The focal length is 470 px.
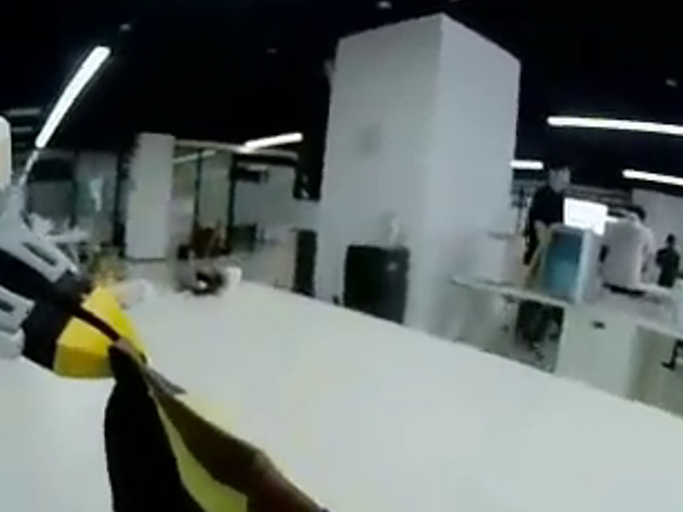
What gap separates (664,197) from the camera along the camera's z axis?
18.127ft

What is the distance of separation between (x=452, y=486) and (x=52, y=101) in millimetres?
6472

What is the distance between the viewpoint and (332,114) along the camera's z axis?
3585mm

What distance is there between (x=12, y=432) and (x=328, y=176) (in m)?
3.19

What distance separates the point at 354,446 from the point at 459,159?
2746 millimetres

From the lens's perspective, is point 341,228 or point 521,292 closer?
point 521,292

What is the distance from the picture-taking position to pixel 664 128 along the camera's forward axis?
4.00m

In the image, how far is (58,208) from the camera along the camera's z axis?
644.2cm

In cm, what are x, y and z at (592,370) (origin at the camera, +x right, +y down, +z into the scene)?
(127.1, 53.8, 209.1)

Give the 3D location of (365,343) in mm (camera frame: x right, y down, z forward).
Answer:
(61, 220, 1169)

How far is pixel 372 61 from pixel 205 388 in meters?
3.04

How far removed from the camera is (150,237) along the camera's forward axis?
286.89 inches

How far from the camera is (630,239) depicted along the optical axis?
3853 millimetres

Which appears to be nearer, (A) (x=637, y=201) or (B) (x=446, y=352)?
(B) (x=446, y=352)

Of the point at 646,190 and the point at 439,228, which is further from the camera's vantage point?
the point at 646,190

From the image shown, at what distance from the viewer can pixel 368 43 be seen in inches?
130.78

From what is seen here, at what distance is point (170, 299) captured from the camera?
5.169ft

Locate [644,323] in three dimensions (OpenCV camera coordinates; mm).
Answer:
(1444, 265, 1911)

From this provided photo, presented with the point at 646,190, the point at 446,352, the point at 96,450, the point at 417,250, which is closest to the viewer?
the point at 96,450

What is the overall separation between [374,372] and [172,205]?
720.3 centimetres

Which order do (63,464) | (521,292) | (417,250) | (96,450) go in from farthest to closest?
(417,250) > (521,292) > (96,450) > (63,464)

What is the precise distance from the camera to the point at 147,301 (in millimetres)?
1540

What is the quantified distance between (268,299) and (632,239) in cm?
370.4
